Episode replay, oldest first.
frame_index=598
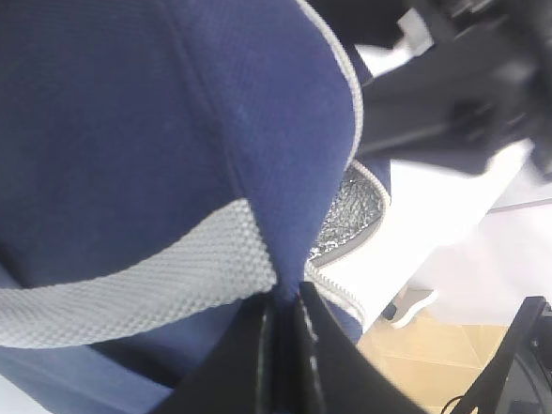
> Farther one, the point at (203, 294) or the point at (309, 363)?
the point at (203, 294)
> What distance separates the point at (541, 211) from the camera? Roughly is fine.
109 cm
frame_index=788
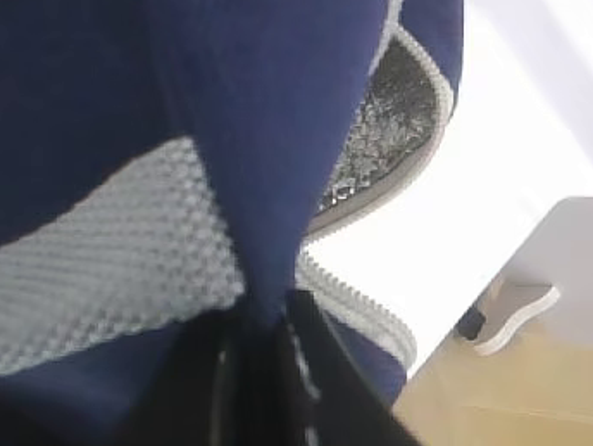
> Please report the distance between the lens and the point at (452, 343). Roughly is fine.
146 cm
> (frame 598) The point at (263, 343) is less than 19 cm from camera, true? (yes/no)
yes
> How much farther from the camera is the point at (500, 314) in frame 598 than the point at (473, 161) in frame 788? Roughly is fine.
107 cm
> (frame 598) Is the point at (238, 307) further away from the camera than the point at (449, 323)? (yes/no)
no
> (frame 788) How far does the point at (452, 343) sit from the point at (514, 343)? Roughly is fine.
16 cm
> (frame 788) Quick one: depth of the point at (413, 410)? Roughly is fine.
139 cm
